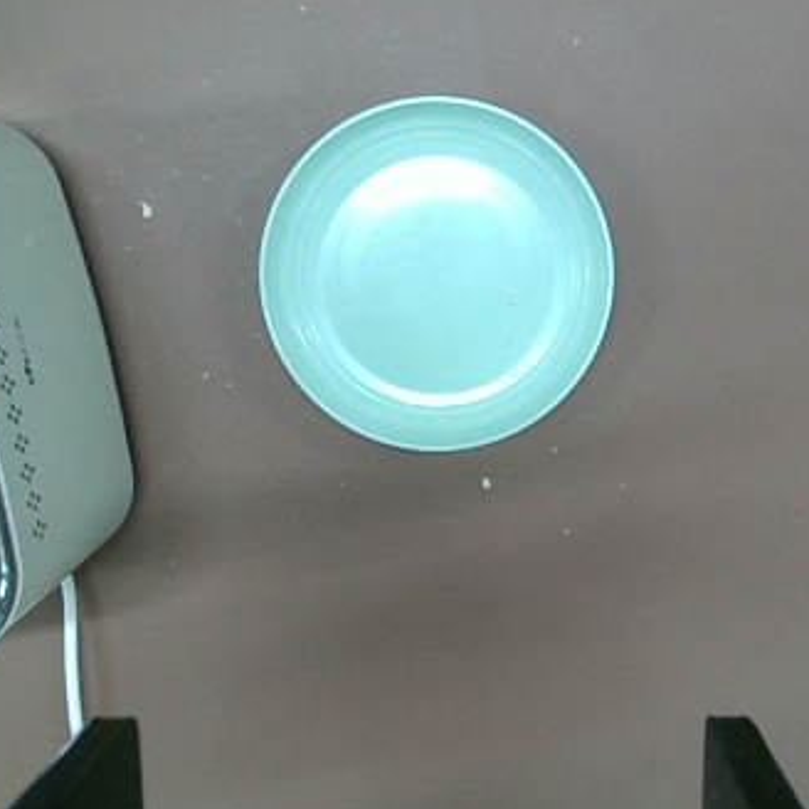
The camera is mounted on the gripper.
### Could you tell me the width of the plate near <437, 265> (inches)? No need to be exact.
8 inches.

